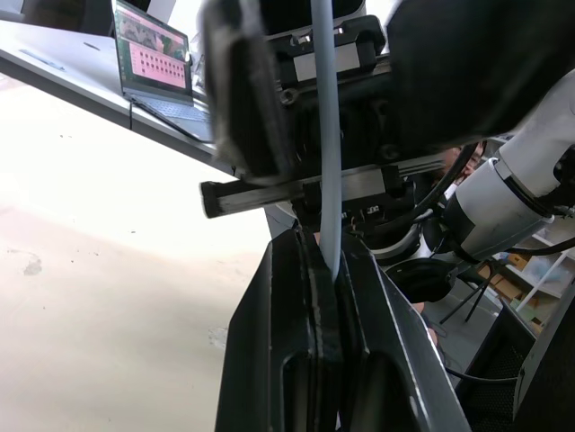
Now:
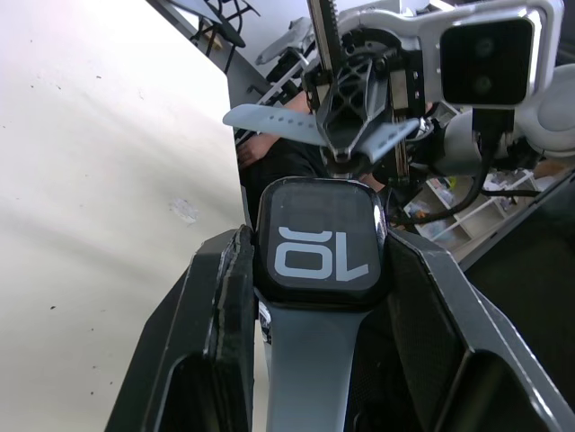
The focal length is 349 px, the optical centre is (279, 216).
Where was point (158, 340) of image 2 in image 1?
on the gripper
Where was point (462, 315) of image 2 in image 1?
on the gripper
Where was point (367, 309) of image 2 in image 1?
on the gripper
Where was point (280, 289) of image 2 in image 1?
on the gripper
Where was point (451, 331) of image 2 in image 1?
on the gripper
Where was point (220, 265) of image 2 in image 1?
on the gripper
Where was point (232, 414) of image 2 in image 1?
on the gripper
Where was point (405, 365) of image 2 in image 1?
on the gripper
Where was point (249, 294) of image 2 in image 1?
on the gripper
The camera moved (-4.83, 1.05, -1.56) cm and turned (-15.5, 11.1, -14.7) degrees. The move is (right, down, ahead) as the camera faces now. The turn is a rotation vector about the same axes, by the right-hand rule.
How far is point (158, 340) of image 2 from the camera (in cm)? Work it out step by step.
Match in image 1: it moves with the camera, so can't triangulate
Estimated depth: about 6.0 cm
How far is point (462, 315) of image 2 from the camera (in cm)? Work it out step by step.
Match in image 1: it moves with the camera, so can't triangulate
Estimated depth: about 6.0 cm
